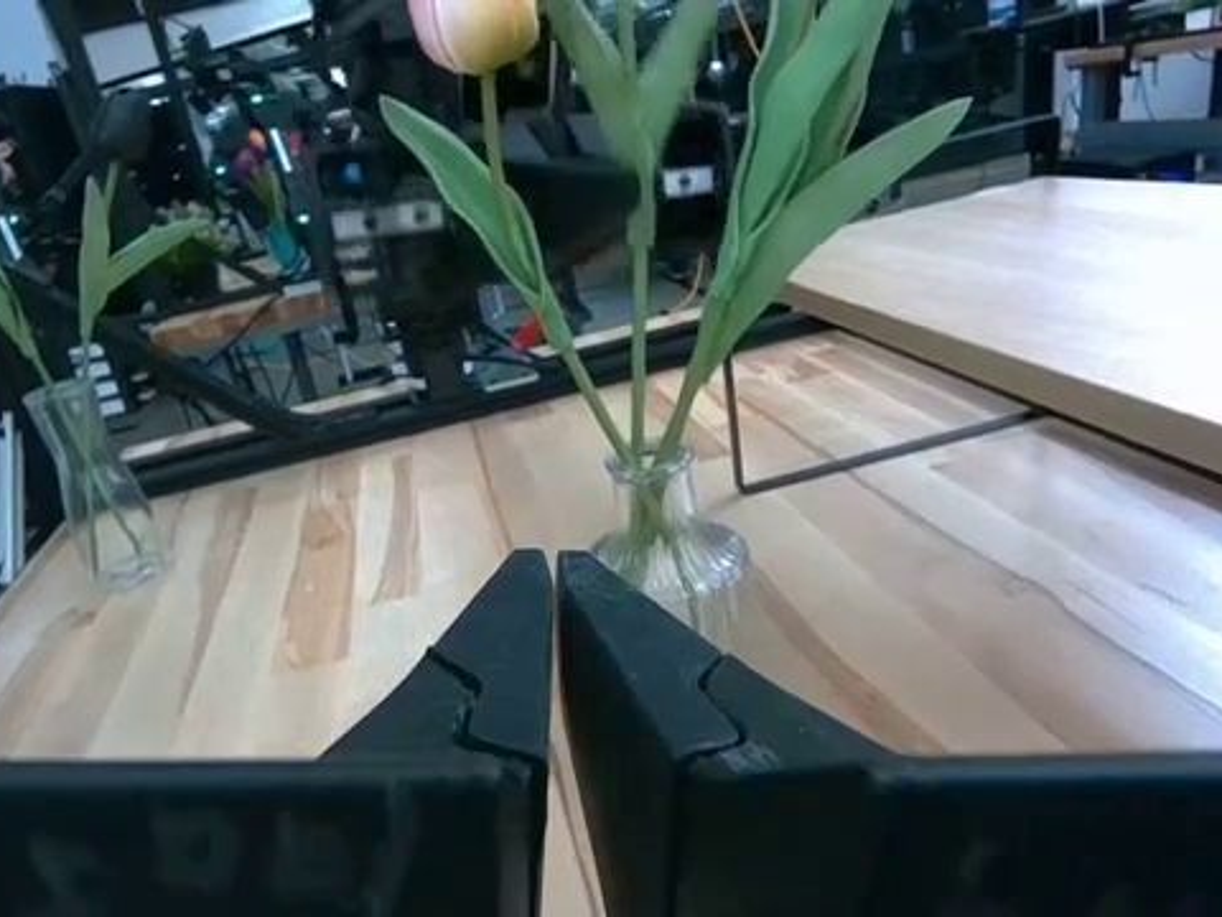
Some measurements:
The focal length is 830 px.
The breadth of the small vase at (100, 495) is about 5 centimetres.
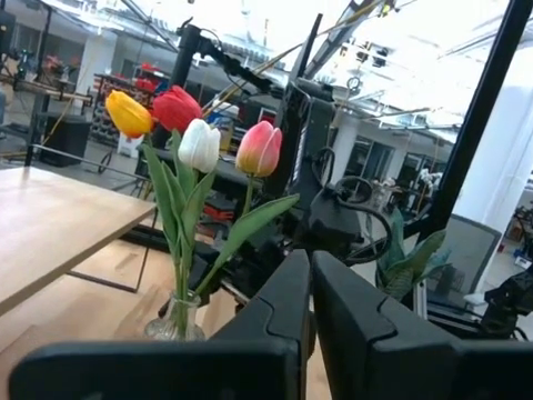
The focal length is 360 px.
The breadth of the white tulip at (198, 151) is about 4 centimetres.
